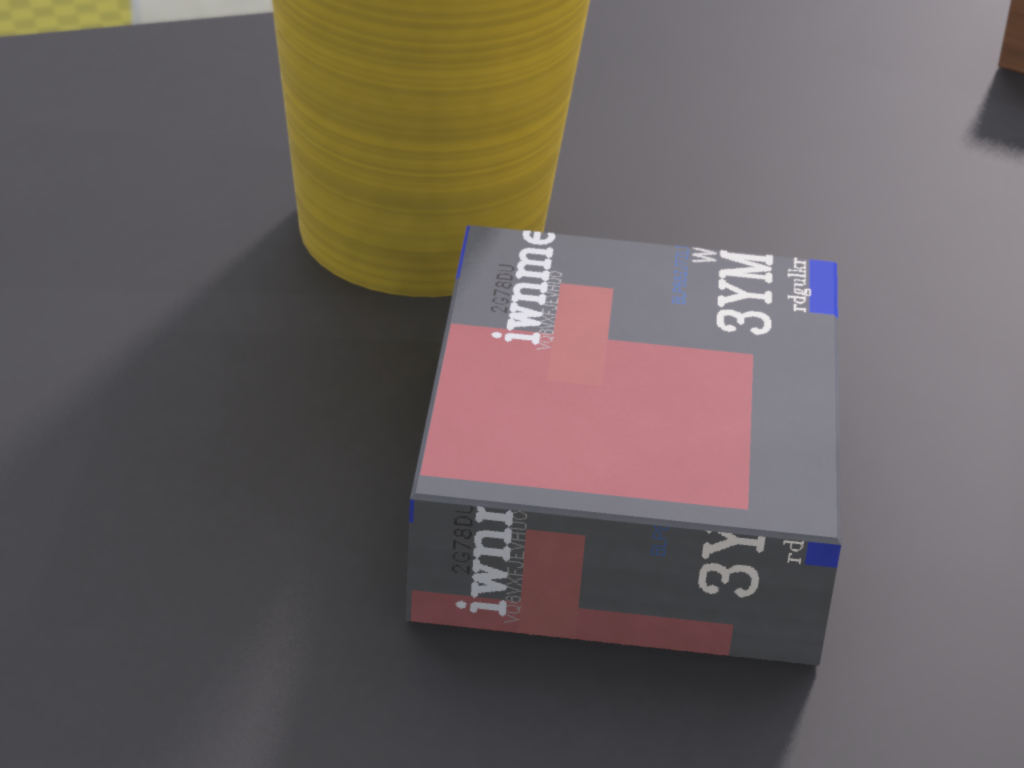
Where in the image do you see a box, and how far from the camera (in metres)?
(632, 448), 0.417 metres

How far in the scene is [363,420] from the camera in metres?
0.467

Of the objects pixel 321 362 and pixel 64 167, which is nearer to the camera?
pixel 321 362

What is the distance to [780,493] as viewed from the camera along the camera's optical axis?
410 mm

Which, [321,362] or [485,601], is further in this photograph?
[321,362]

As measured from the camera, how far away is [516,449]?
1.363 ft

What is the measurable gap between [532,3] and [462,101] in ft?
0.078

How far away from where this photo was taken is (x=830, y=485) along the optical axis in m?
0.412

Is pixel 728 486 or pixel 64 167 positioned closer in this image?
pixel 728 486

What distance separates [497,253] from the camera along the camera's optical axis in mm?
463

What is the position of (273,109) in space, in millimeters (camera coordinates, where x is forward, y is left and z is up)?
(557, 55, 63)

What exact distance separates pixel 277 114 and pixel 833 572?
0.207 metres

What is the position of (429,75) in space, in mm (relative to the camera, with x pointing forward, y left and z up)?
(462, 16, 59)

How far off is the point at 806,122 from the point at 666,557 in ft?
0.615

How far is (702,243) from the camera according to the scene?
1.713ft

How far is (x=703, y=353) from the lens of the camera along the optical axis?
0.441 meters

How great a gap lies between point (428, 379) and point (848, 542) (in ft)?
0.296

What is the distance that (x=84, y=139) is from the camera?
54.2 centimetres
